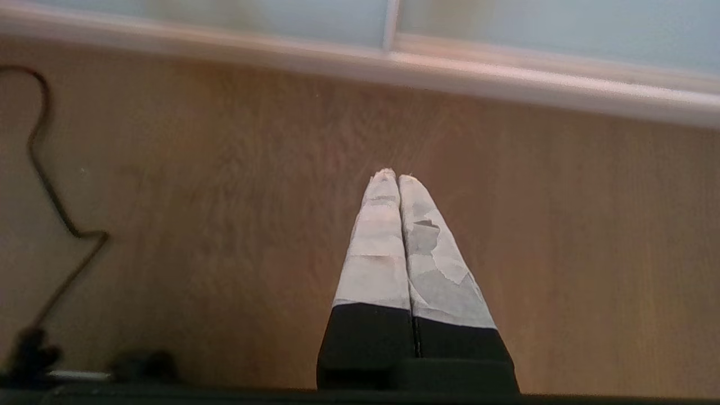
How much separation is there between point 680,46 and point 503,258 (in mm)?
449

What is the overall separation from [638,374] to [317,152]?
0.744 m

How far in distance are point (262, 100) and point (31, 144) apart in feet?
1.558

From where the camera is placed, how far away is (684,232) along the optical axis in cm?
72.9

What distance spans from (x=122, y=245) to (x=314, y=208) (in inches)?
14.78

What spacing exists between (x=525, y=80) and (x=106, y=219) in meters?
0.861

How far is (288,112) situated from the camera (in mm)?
754

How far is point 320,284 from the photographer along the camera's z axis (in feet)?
2.252

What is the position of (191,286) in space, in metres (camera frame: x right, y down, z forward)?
(-0.323, 0.153, 0.680)

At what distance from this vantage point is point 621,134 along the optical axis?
2.515 ft

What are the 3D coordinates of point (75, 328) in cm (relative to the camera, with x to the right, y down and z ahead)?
(-53.0, 22.7, 65.8)

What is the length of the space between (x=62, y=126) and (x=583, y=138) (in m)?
1.087

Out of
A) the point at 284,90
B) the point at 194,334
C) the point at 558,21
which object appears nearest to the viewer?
the point at 558,21

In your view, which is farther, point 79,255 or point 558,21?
point 79,255

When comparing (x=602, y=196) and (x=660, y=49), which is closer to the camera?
(x=660, y=49)

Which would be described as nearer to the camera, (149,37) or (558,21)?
(558,21)

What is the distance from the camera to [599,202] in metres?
0.736

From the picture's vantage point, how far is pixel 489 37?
61.5 cm

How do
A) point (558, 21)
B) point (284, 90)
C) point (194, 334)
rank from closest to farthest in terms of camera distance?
1. point (558, 21)
2. point (194, 334)
3. point (284, 90)

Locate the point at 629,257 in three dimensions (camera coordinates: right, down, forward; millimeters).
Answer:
(533, 106, 715)

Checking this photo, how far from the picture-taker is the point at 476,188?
28.86 inches

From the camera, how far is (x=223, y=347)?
659 millimetres

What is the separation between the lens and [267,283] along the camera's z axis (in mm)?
684
